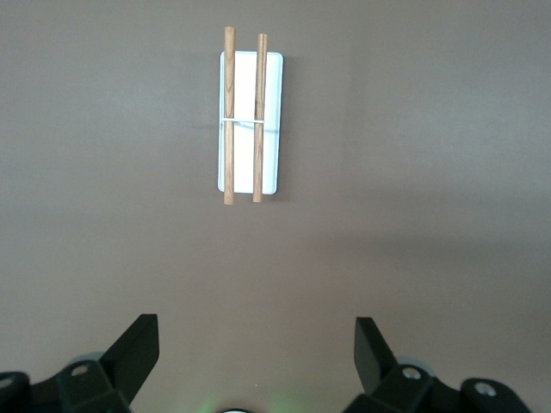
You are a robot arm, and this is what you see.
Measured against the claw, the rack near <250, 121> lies left.
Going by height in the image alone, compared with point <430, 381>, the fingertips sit higher.
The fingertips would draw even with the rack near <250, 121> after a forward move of 34.1 centimeters.
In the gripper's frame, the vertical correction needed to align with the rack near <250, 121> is 16.3 centimeters up.
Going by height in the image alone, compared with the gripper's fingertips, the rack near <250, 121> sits higher.
